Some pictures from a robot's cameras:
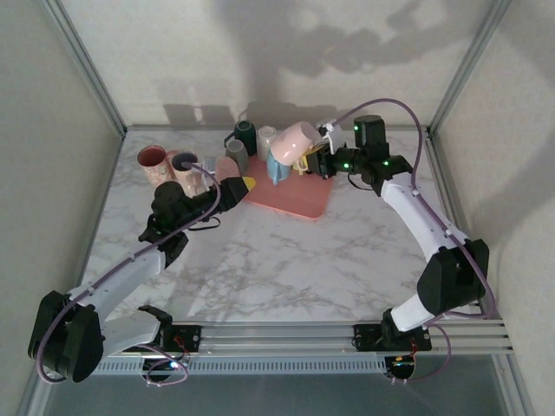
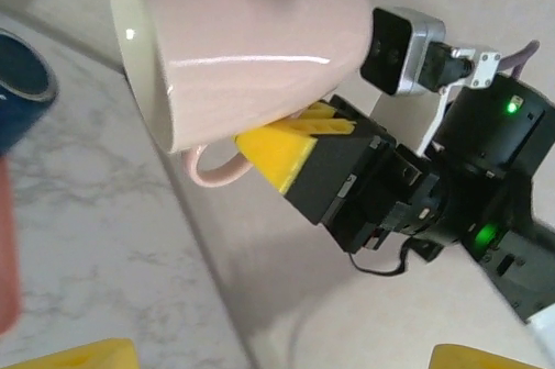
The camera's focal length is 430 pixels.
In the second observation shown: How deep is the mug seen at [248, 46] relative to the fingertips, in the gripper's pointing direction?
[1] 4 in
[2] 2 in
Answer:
1
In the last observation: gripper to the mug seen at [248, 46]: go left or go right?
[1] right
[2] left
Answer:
2
